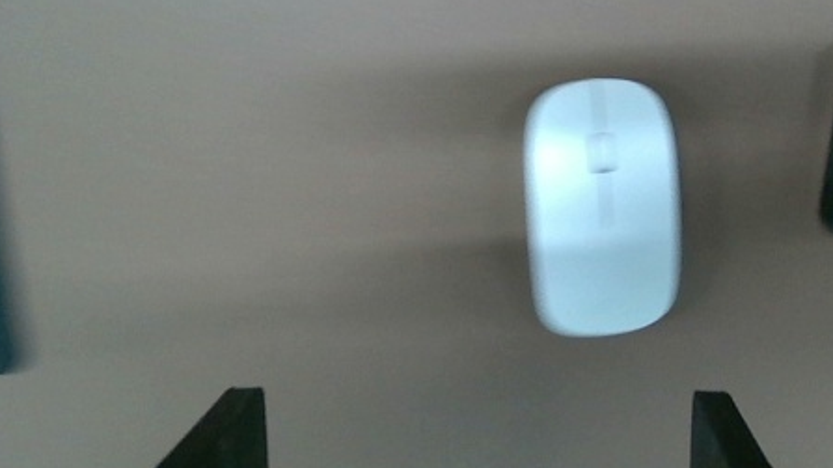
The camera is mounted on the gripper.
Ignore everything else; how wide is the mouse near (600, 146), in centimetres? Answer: 6.3
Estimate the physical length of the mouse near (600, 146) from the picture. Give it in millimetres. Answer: 111
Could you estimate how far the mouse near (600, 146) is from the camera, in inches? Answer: 11.5
